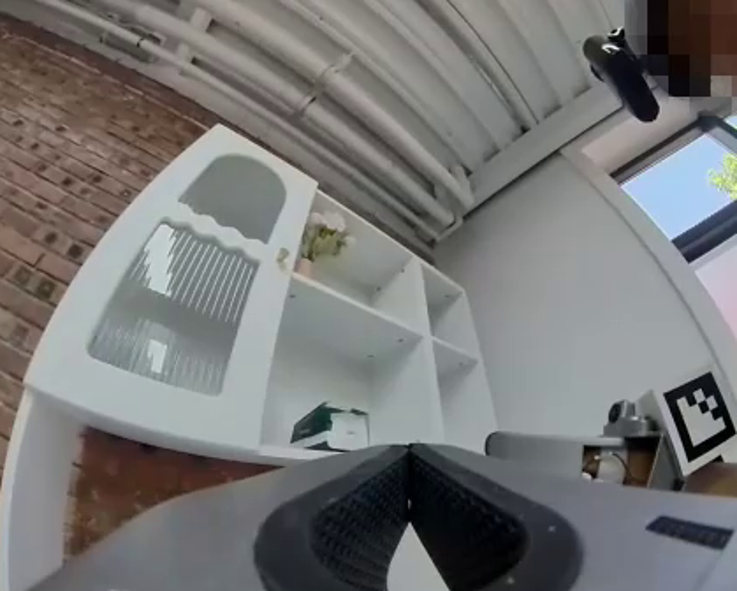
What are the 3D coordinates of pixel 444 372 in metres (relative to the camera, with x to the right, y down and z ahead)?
(0.280, 0.289, 0.941)

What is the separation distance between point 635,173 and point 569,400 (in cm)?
160.3

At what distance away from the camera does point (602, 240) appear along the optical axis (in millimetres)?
967

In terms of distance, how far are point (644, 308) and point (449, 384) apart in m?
0.87

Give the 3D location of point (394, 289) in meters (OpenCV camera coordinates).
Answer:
(0.095, -0.023, 0.959)

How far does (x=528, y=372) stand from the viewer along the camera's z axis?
103.7cm

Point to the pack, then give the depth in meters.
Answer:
(328, 426), 0.432 meters

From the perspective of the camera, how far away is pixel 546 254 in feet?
3.94

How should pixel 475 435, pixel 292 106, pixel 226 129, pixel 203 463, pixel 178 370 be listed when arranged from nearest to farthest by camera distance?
1. pixel 178 370
2. pixel 203 463
3. pixel 226 129
4. pixel 475 435
5. pixel 292 106

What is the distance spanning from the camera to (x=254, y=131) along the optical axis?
1.24 metres

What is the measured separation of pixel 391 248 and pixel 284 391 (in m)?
0.57

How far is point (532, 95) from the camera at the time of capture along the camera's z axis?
1.31 meters

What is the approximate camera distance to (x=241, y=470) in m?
0.55

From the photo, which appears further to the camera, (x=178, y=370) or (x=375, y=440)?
(x=375, y=440)

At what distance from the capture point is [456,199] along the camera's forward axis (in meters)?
1.50

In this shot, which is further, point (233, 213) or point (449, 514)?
point (233, 213)

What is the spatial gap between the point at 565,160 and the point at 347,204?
4.583ft

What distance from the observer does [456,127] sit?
5.094ft
